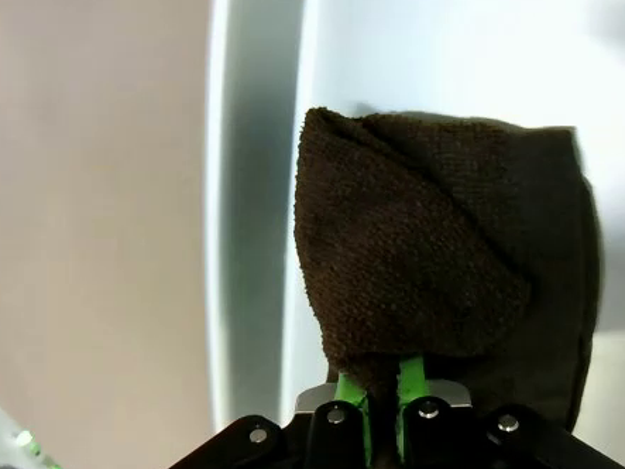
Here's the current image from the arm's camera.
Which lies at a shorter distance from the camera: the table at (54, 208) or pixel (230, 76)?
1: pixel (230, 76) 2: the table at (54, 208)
1: pixel (230, 76)
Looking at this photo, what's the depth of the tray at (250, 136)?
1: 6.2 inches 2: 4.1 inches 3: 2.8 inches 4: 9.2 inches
1: 6.2 inches
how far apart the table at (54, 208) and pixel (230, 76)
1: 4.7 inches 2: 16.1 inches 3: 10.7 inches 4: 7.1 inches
4: 7.1 inches
